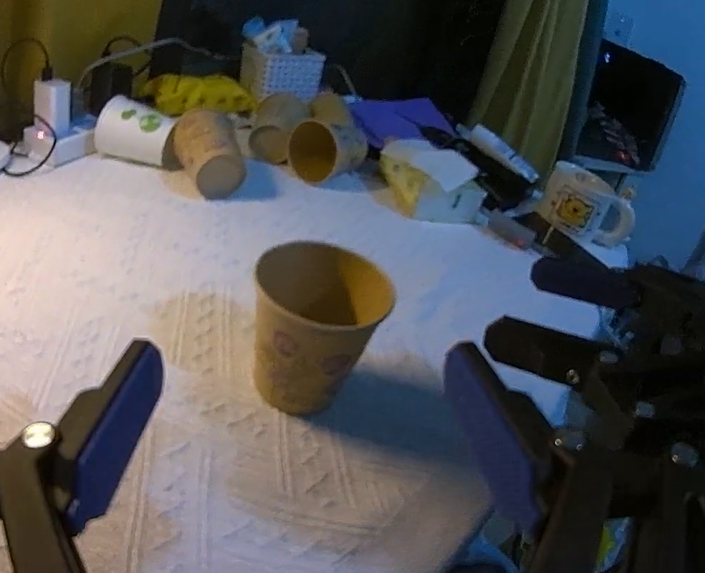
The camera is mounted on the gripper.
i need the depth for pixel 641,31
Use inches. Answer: 58.2 in
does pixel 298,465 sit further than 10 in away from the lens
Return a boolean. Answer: false
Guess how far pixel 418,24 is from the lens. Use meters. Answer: 1.059 m
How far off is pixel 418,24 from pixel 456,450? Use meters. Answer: 1.159 m
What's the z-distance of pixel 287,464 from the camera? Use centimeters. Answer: 22.0 cm
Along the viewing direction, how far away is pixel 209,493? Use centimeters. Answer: 19.2 cm
